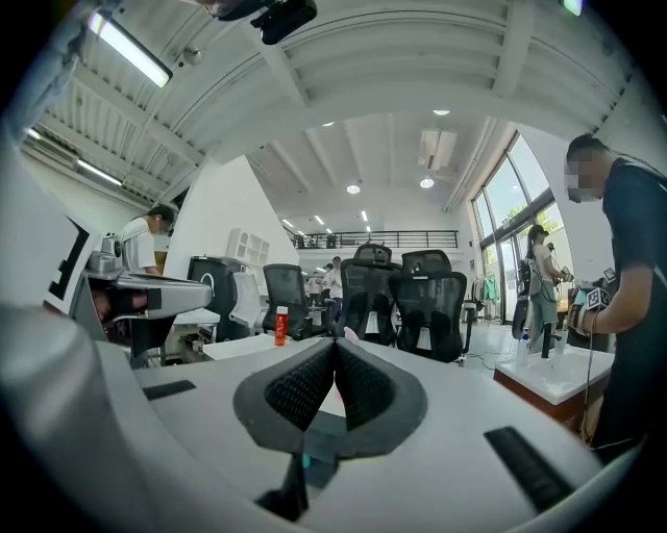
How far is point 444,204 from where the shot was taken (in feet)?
15.615

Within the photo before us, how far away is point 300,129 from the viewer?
1.259m

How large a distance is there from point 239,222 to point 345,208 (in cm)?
414.9

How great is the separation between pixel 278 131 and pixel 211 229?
1964 millimetres

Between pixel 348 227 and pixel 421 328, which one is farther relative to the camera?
pixel 348 227

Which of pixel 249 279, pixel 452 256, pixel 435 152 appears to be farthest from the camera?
pixel 452 256

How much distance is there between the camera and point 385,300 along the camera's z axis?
3.761ft

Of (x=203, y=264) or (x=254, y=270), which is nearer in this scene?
(x=203, y=264)

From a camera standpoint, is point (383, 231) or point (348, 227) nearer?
point (383, 231)

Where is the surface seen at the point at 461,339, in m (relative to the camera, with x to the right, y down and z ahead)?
(0.835, 0.511, 0.815)

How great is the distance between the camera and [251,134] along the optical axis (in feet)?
4.527

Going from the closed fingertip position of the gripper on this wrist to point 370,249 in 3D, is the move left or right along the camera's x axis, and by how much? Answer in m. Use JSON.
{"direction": "right", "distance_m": 0.272}

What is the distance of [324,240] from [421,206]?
3.972 meters

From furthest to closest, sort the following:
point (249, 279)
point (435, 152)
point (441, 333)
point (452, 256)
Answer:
point (452, 256)
point (435, 152)
point (249, 279)
point (441, 333)

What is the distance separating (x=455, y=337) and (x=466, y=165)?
445.9 centimetres

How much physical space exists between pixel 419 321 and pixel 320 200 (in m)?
6.312

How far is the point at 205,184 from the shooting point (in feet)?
5.270

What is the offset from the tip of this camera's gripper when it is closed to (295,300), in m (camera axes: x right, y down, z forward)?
(-0.309, 0.258, 1.150)

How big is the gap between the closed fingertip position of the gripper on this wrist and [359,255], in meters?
1.083

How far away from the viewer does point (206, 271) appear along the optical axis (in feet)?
4.825

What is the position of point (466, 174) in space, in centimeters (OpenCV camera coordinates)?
(348.3, -232.4, 312.7)

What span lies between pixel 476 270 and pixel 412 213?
2830mm

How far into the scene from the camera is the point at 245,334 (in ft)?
5.288

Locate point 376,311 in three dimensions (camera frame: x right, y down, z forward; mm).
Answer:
(305, 355, 1086)

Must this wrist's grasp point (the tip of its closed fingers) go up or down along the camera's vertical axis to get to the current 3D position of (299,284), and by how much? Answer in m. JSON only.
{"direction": "down", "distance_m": 0.119}

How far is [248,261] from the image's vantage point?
3138mm

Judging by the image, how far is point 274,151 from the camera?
15.275 ft
